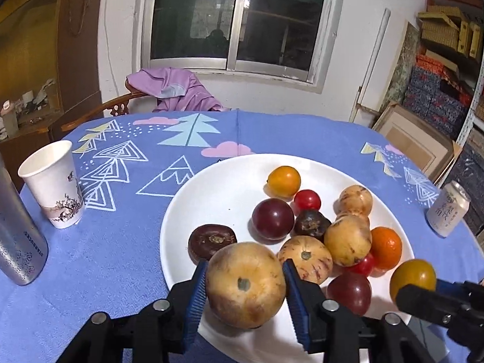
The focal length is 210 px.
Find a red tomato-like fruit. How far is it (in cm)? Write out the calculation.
Location: (307, 199)
Edge pixels: (293, 201), (320, 199)
Span in pixels = sqrt((320 - 293)^2 + (201 - 199)^2) = 27 px
True span ≈ 3.0 cm
Depth = focal length * true span / span in pixels = 210 * 3.0 / 27 = 23.3 cm
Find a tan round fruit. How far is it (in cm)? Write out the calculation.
Location: (245, 282)
Edge pixels: (206, 294), (284, 277)
Span in pixels = sqrt((284 - 206)^2 + (294 - 277)^2) = 80 px
True span ≈ 4.0 cm
Depth = focal length * true span / span in pixels = 210 * 4.0 / 80 = 10.5 cm
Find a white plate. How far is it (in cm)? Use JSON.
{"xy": [222, 194], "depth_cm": 23.9}
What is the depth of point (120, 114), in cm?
82.1
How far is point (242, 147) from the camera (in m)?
0.341
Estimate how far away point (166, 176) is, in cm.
26.8
